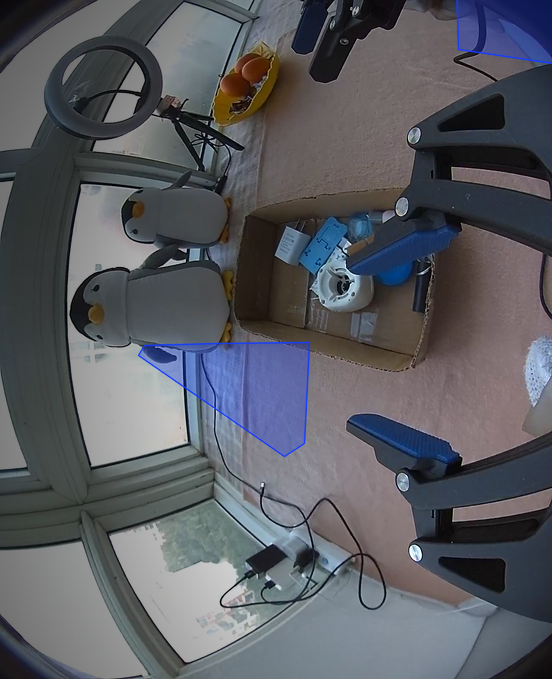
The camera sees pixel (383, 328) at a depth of 28.1 cm.
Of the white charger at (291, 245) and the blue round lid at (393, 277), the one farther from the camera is the white charger.
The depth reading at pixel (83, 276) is 39.6 cm.
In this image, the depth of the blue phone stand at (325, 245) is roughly 31.6 cm.
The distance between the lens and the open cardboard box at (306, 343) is 30.6 cm.
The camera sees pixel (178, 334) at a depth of 44.1 cm.
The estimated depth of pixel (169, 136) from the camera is 43.9 cm.
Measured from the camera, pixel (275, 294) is 39.7 cm away.
